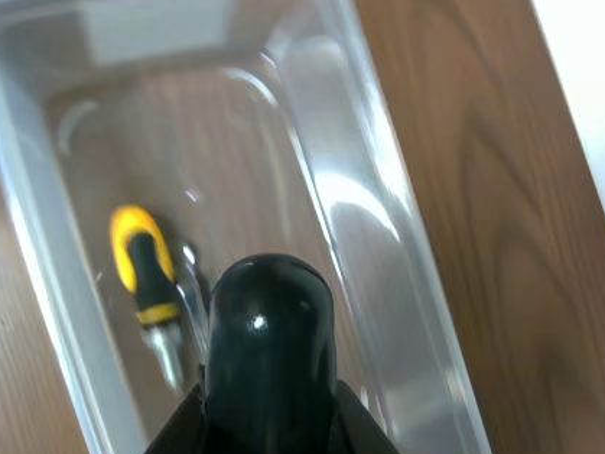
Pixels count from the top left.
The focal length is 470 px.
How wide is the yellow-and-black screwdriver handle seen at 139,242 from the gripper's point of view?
30 mm
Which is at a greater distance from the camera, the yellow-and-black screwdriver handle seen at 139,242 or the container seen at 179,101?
the container
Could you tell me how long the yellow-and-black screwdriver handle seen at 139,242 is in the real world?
73 mm
